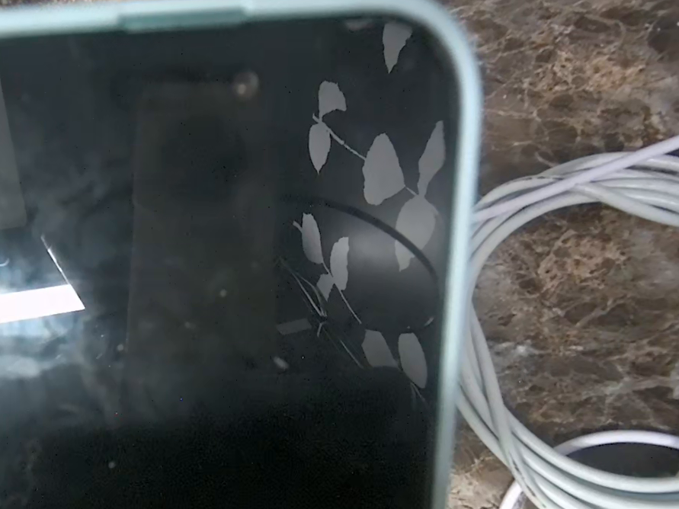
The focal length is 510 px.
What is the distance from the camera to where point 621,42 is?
0.870 feet

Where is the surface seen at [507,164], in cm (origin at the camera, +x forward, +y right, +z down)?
(25.5, 6.8, -3.4)

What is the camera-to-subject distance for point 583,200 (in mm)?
236

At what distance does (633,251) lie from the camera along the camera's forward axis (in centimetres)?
24.4

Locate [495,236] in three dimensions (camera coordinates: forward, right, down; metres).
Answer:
(0.232, 0.059, -0.005)

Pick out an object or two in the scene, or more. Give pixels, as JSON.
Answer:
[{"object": "phone", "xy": [196, 328]}]

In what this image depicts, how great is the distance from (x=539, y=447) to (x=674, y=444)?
0.158 feet

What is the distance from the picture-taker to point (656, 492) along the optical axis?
206mm

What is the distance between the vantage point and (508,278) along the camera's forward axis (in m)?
0.24

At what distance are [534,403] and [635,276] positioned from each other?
0.06 meters

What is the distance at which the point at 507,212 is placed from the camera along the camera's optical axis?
0.770ft

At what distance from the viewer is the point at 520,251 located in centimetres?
24.6

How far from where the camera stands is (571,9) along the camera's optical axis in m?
0.27
